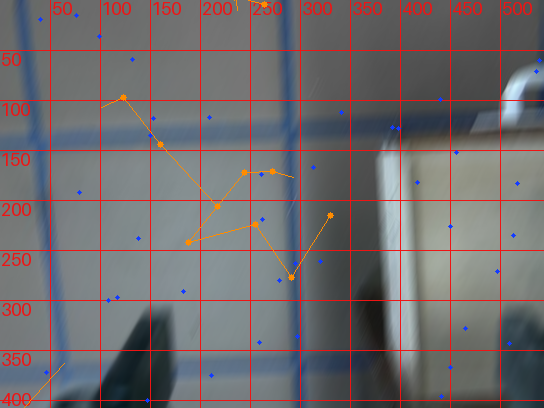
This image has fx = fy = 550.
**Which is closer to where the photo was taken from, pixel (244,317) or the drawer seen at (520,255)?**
Comparing how far pixel (244,317) and the drawer seen at (520,255) are from the camera, the nearer is the drawer seen at (520,255).

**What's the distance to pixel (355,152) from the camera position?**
Relative to the camera, pixel (355,152) sits at a depth of 515 mm.

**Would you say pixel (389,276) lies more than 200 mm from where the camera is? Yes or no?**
yes

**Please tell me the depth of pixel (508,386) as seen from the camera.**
From the lens, pixel (508,386) is about 135 mm away.

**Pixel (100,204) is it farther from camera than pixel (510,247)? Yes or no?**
yes

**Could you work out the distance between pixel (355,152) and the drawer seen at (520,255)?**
Pixel (355,152) and the drawer seen at (520,255) sit about 179 mm from each other.

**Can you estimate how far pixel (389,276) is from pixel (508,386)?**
The Euclidean distance from pixel (508,386) to pixel (389,276) measures 282 mm.

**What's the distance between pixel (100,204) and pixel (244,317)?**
The actual distance between pixel (100,204) and pixel (244,317) is close to 179 mm.

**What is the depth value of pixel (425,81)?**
The z-distance from the camera to pixel (425,81) is 500 mm.

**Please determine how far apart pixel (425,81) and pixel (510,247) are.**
Going straight from pixel (425,81) to pixel (510,247) covers 181 mm.

